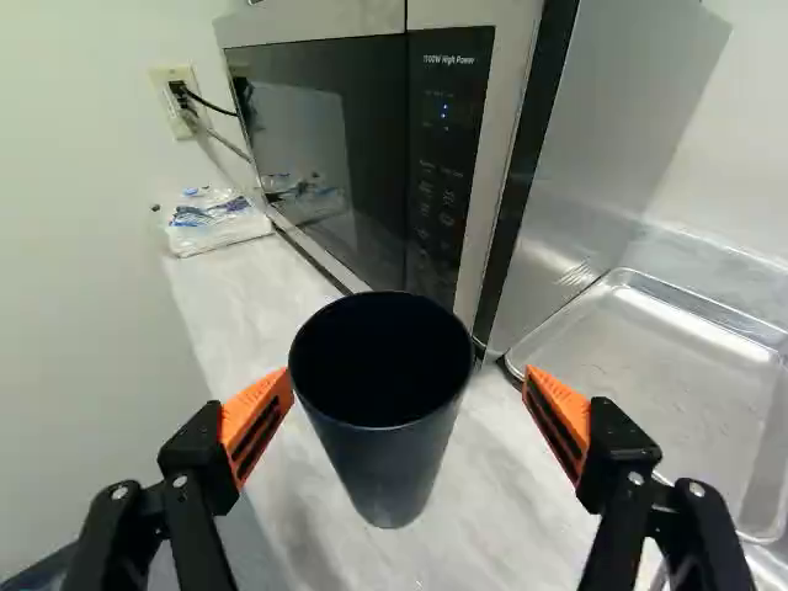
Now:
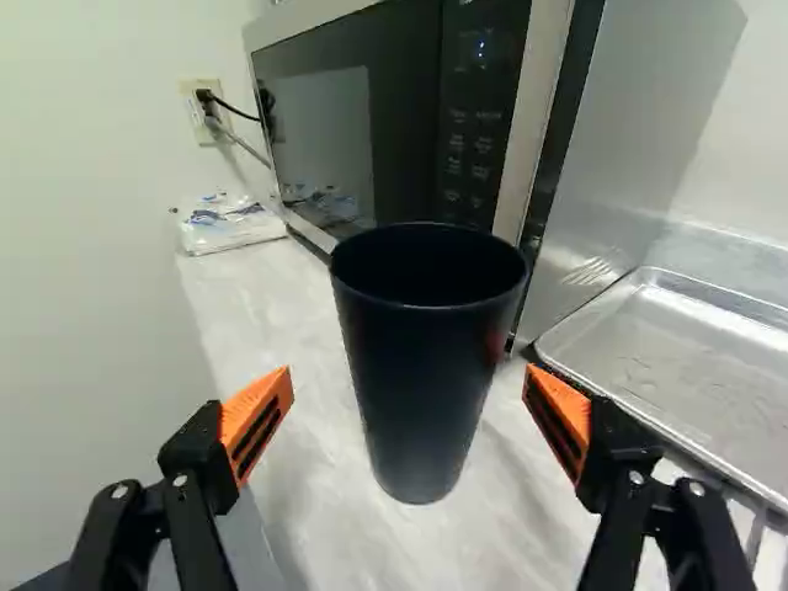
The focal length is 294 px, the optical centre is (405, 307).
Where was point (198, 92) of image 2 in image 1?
[172, 85]
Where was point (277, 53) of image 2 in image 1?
[251, 56]
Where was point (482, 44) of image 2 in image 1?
[445, 106]
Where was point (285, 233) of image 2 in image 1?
[270, 230]
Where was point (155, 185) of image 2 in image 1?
[134, 182]
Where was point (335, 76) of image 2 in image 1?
[310, 96]
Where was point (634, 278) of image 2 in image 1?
[609, 280]
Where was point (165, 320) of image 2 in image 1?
[157, 315]
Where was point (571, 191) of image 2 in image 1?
[533, 234]
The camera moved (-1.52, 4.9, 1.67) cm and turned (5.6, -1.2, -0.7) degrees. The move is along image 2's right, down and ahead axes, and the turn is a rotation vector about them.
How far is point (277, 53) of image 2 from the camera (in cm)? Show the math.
Same point in image 1: (251, 56)
Lens distortion: small
Corrected for the turn = (251, 56) rotated by (-5.6, 1.2, 0.7) degrees = (272, 103)
Shift in y = 103 - 53 = 50 px
Pixels from centre = 103 - 307 = -204 px
Depth = (focal length · move down - pixels from centre · move ahead) / shift = (294 · 4.9 - (-204) · 1.67) / 50 = (1440.6 - (-340.68)) / 50 = 1781.28 / 50 = 35.6 cm
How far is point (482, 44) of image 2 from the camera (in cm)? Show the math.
Same point in image 1: (445, 106)
Lens distortion: small
Corrected for the turn = (445, 106) rotated by (-5.6, 1.2, 0.7) degrees = (451, 146)
Shift in y = 146 - 44 = 102 px
Pixels from centre = 146 - 307 = -161 px
Depth = (focal length · move down - pixels from centre · move ahead) / shift = (294 · 4.9 - (-161) · 1.67) / 102 = (1440.6 - (-268.87)) / 102 = 1709.47 / 102 = 16.8 cm
